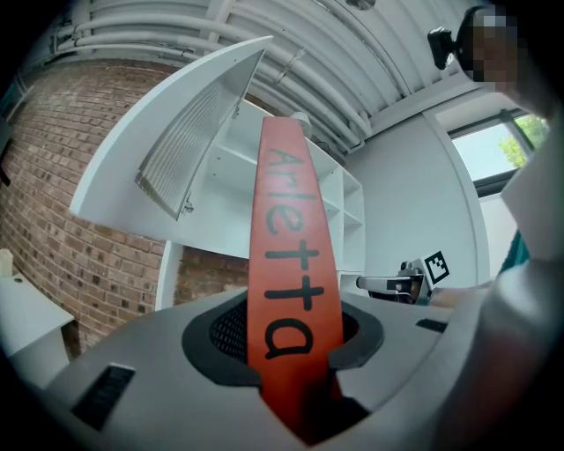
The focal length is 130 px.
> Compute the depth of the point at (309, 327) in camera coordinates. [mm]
Its depth is about 51 millimeters.
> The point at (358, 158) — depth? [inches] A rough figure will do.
Somewhere near 54 inches.
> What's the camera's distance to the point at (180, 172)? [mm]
It's 205 millimeters away.
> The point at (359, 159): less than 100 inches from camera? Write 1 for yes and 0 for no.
1
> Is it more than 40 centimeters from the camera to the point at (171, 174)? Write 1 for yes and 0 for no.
0
